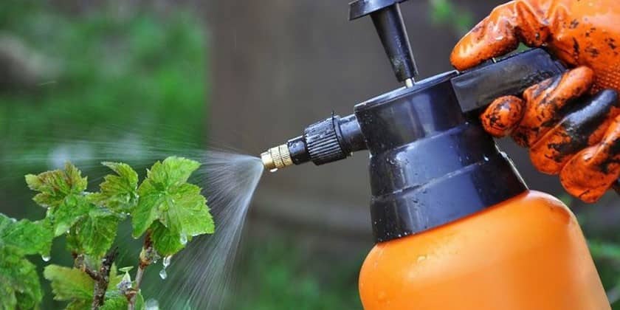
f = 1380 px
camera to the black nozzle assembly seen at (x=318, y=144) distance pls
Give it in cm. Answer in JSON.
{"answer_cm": 81}
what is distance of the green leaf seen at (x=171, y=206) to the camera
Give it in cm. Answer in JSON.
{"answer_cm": 77}
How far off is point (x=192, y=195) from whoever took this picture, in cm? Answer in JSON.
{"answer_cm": 77}
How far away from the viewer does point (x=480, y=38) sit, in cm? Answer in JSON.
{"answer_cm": 78}
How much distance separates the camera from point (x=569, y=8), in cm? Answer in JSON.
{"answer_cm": 77}
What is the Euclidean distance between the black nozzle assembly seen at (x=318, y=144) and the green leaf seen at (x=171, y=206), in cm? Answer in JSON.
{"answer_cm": 10}
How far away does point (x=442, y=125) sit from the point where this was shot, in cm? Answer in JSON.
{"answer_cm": 77}
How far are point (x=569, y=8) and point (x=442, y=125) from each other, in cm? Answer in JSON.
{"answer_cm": 10}
